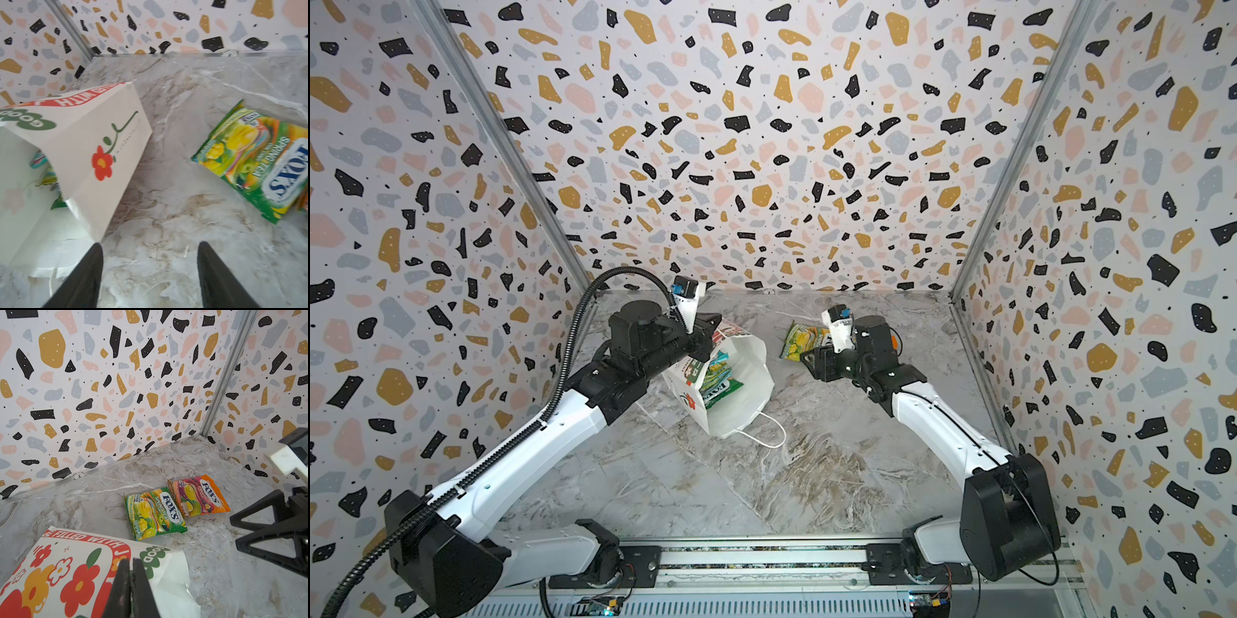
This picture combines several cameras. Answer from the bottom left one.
**Estimate the extra distance from the camera to pixel 247,479 compared with the orange packet at pixel 199,496.**
Approx. 14.6 centimeters

**How much distance separates the camera from the green-yellow packet at pixel 155,516?**
Approx. 44.6 centimeters

**From the camera's point of view, is pixel 196,591 more than 60 centimeters away? True or false?**
False

